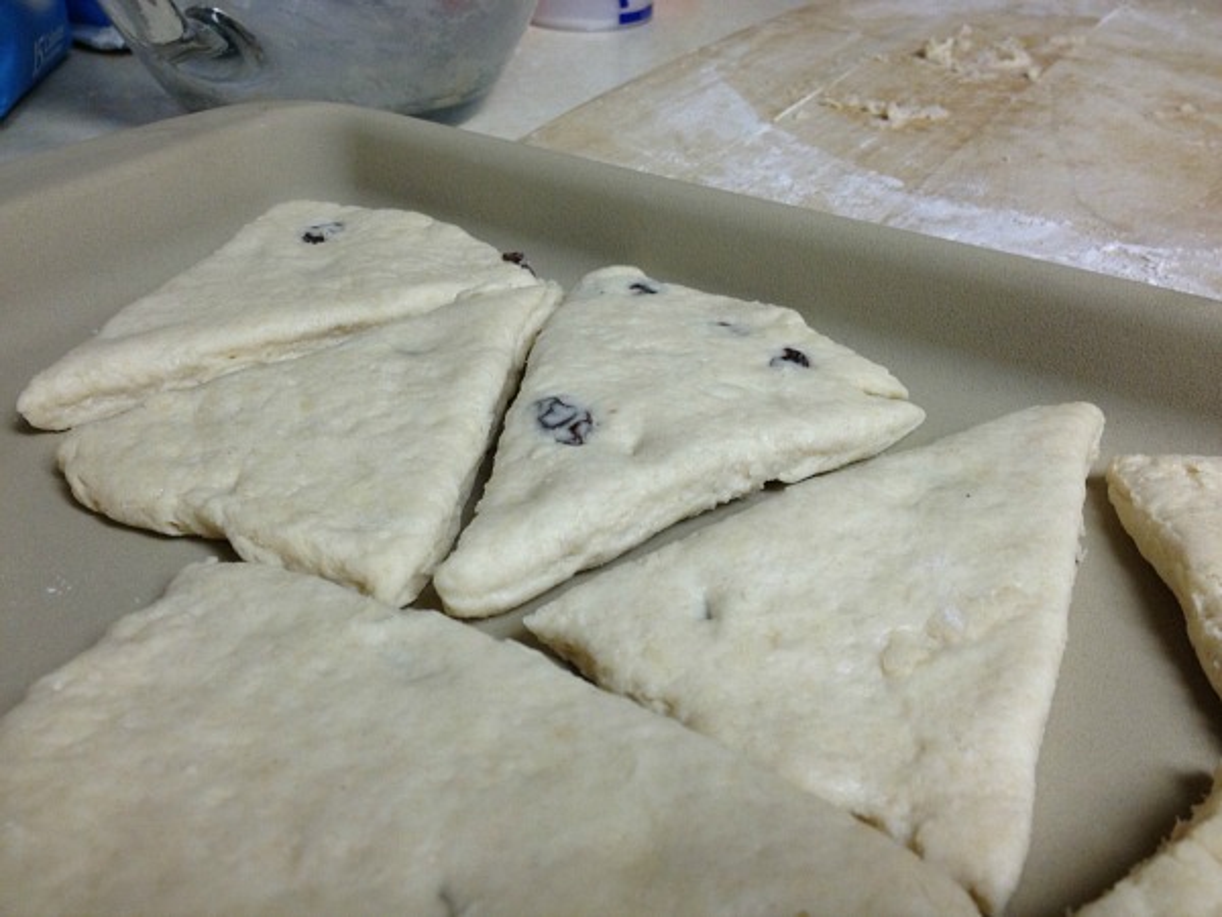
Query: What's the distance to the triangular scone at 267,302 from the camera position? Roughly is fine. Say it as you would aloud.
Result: Three hundred thirty millimetres.
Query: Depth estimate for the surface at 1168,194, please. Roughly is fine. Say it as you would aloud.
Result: Three hundred eighty-seven millimetres.
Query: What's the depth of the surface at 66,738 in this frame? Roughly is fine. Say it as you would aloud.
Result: Two hundred fifty-two millimetres.
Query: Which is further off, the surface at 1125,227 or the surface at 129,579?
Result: The surface at 1125,227.
